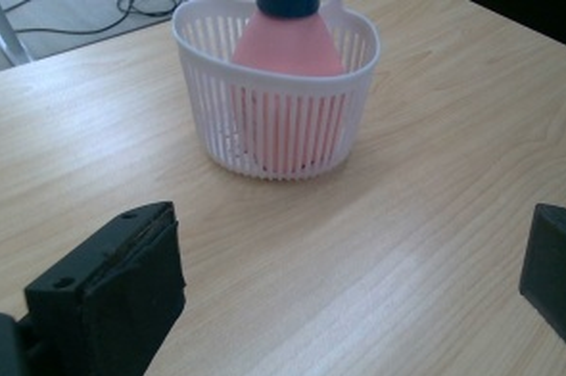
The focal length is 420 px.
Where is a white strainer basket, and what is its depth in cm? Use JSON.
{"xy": [277, 119], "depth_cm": 26.4}
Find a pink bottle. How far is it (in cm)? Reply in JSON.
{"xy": [284, 45], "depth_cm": 24.6}
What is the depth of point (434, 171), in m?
0.338
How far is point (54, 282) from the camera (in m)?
0.065
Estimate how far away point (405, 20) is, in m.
0.498
